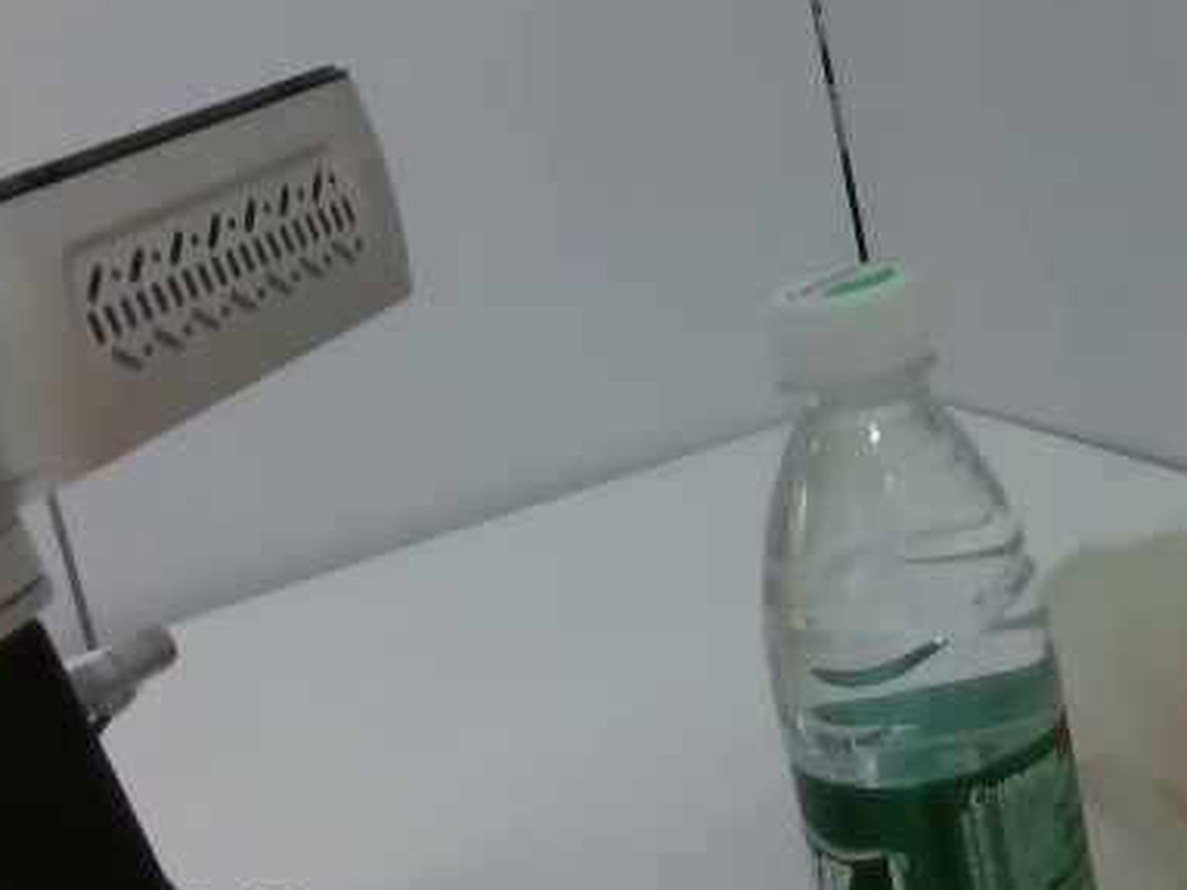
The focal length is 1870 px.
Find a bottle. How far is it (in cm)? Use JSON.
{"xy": [903, 621], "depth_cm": 37.0}
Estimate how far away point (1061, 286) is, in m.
0.82
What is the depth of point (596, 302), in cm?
91.3
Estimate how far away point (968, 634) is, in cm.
37.2
